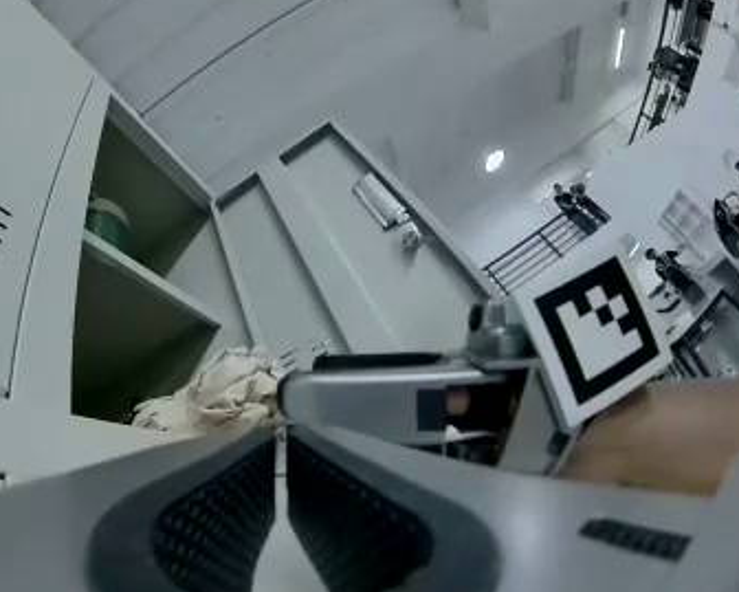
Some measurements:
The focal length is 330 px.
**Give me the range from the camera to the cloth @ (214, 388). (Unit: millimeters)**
223 mm.

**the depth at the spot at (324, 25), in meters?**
It's about 1.257 m away.

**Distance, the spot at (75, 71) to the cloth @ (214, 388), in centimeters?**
~38.6 cm

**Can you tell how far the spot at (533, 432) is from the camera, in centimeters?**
It's about 14.8 cm away.

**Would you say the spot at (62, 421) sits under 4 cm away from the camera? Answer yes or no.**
no

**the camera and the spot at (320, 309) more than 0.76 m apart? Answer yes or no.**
no

